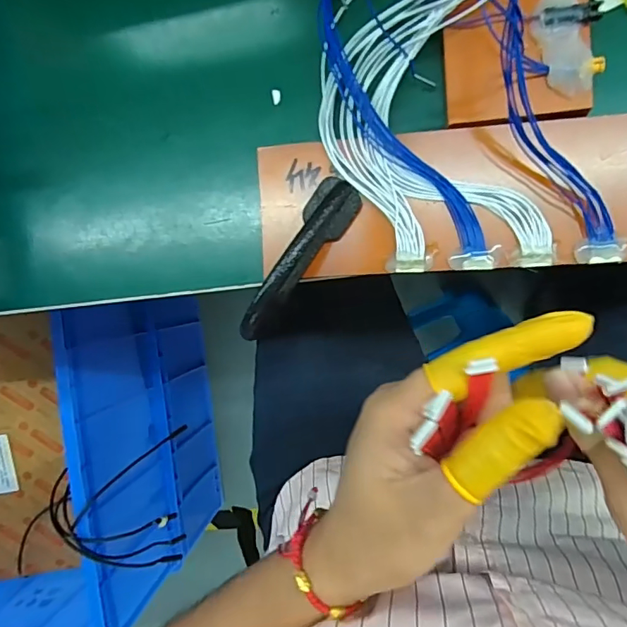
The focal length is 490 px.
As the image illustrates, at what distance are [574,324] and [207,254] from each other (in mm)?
197

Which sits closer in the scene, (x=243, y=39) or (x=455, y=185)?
(x=455, y=185)

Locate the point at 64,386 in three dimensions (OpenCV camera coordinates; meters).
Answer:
(-0.313, 0.092, 0.624)

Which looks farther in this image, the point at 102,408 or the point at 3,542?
the point at 3,542

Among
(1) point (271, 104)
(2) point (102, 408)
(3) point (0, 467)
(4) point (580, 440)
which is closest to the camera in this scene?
(4) point (580, 440)

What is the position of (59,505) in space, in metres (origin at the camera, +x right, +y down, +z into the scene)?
(-0.347, 0.262, 0.680)

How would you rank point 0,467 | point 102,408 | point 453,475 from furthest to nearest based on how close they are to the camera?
point 0,467 → point 102,408 → point 453,475

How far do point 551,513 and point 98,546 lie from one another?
57.2 centimetres

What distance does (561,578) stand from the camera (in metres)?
0.30

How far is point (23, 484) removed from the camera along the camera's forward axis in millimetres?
812

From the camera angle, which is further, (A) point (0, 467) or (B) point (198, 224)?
(A) point (0, 467)

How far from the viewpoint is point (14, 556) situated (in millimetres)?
851

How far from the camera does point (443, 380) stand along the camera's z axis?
0.665ft

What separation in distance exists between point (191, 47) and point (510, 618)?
1.122 feet

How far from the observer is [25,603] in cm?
77.7

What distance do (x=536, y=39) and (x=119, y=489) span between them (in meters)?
0.73

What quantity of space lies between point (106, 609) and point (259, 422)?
0.37 meters

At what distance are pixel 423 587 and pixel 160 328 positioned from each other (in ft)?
2.28

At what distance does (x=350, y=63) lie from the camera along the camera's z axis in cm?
25.5

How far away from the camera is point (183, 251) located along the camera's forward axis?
0.958 ft

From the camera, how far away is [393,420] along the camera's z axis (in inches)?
8.10

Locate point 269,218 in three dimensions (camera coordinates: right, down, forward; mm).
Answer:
(-24, -53, 273)

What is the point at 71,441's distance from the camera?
0.63 metres
